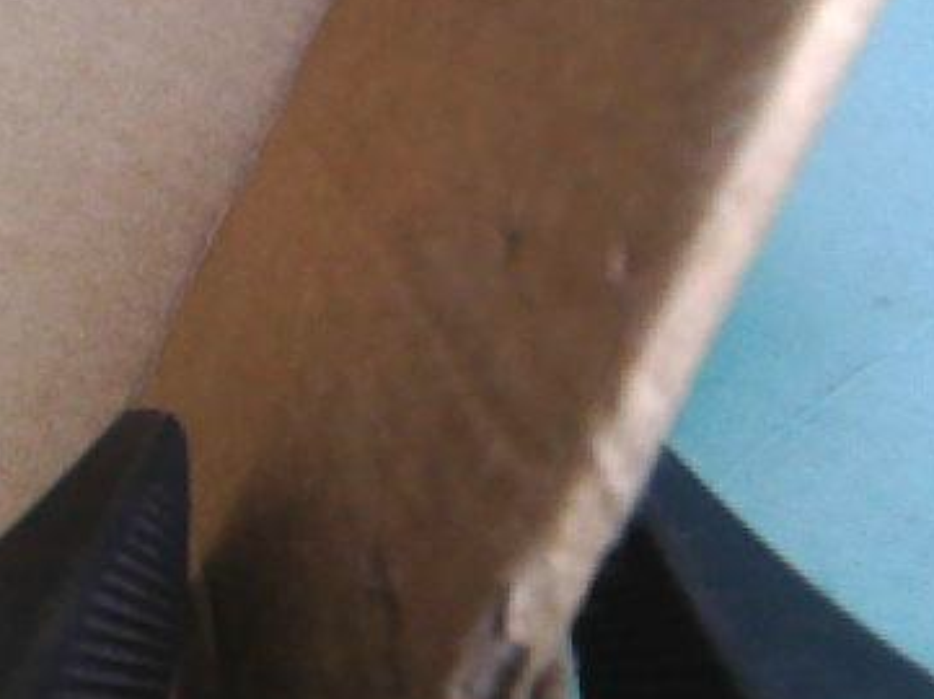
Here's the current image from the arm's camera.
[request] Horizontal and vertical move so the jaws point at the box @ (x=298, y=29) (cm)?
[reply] left: 1.1 / up: 3.1
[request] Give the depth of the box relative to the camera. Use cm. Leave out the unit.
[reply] 17.1
